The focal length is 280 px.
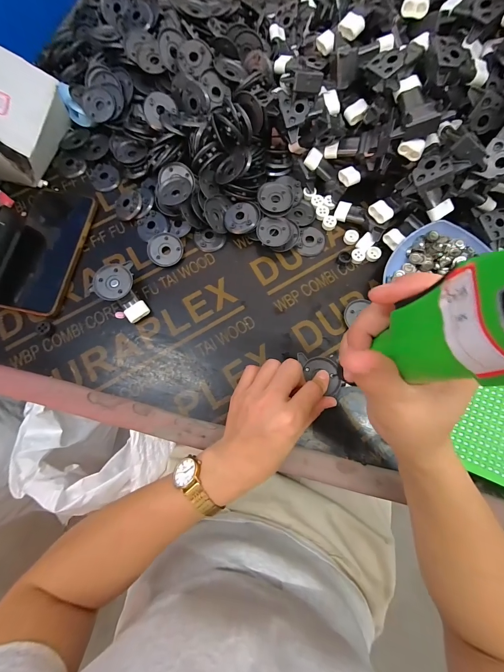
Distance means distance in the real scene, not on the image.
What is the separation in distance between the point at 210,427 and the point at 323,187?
0.33 meters

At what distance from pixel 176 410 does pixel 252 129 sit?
1.109 feet

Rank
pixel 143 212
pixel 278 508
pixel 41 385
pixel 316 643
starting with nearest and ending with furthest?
pixel 316 643, pixel 41 385, pixel 143 212, pixel 278 508

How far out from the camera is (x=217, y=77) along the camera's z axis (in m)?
0.34

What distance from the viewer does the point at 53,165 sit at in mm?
389

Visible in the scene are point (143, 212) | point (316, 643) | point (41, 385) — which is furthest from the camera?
point (143, 212)

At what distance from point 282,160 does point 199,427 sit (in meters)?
0.35

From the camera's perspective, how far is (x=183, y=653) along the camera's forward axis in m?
0.19

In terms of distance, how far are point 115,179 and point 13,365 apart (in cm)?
26.7

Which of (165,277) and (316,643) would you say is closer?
(316,643)

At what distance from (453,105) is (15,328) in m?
0.55

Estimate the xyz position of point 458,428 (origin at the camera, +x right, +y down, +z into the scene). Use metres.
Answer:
(0.219, 0.098, 0.297)

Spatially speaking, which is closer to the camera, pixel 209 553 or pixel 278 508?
pixel 209 553

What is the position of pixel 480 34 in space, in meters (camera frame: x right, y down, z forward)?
(0.230, -0.303, 0.282)

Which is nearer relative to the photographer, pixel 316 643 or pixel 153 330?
pixel 316 643

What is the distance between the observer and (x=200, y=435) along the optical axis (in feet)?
0.98

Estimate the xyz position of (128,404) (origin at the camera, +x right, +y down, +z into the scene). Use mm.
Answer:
(-135, 75, 307)

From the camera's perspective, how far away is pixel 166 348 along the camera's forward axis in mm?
327

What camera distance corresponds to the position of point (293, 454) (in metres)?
0.29

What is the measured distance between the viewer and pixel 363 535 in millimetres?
437

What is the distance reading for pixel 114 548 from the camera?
248 millimetres

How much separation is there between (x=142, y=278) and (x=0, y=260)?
0.16m

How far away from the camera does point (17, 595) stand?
9.31 inches
